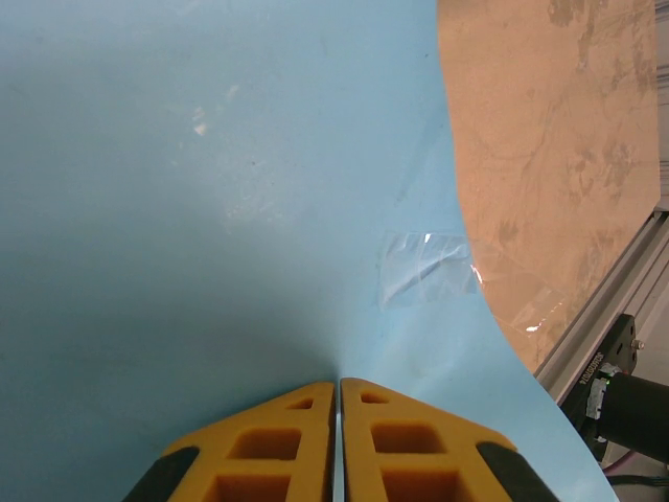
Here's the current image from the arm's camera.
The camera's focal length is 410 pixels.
distance from camera to point (399, 143) (centimeters) = 9.2
point (188, 294) z-depth (centimeters) = 6.6
point (49, 254) depth (centimeters) = 5.3
depth of point (296, 405) (centimeters) = 7.9
camera distance difference point (624, 43) vs point (405, 333) (centimeters) = 25.6
camera depth of point (353, 265) (centimeters) = 8.7
dist point (405, 333) to point (353, 265) (centimeters) = 2.5
